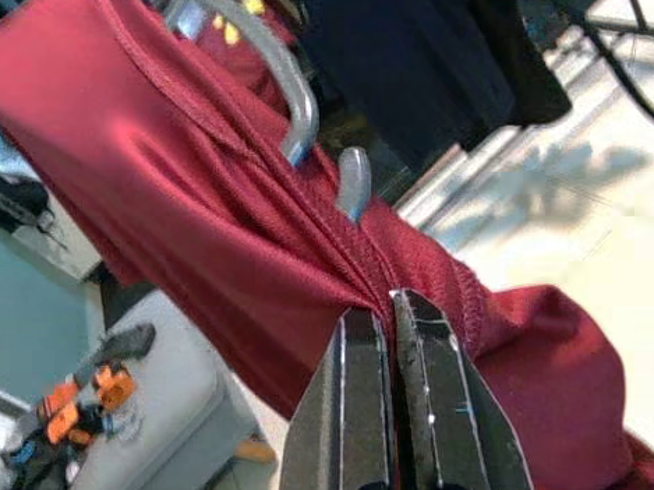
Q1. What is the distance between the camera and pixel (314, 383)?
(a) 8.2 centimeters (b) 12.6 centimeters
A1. (a) 8.2 centimeters

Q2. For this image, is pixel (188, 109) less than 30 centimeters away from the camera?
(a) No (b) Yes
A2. (b) Yes

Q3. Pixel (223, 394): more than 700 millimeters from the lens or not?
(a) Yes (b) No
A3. (a) Yes

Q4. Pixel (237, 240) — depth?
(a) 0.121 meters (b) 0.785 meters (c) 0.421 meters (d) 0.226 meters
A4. (a) 0.121 meters

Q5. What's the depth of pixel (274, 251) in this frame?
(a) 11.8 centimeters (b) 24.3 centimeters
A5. (a) 11.8 centimeters

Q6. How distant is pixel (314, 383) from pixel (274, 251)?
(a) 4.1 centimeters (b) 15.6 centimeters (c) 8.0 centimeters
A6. (a) 4.1 centimeters

